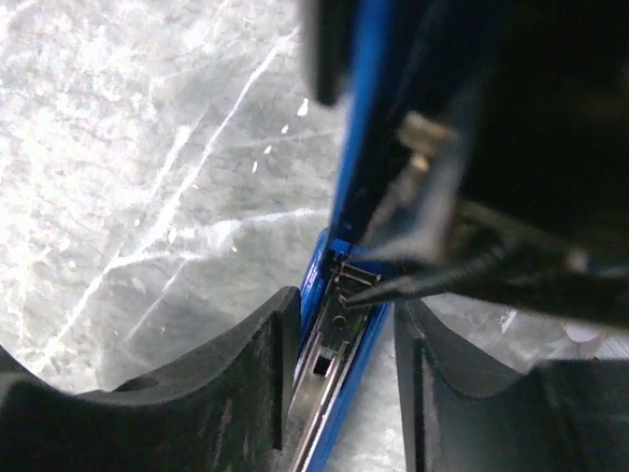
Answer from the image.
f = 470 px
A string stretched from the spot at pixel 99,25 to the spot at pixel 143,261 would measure 4.1 in.
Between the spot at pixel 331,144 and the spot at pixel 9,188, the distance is 7.0 in.
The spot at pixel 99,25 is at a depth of 8.2 in.
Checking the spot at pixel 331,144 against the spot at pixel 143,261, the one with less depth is the spot at pixel 331,144.
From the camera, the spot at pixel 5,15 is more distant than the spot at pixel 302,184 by 2.1 in.
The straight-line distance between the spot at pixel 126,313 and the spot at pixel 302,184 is 4.5 in.
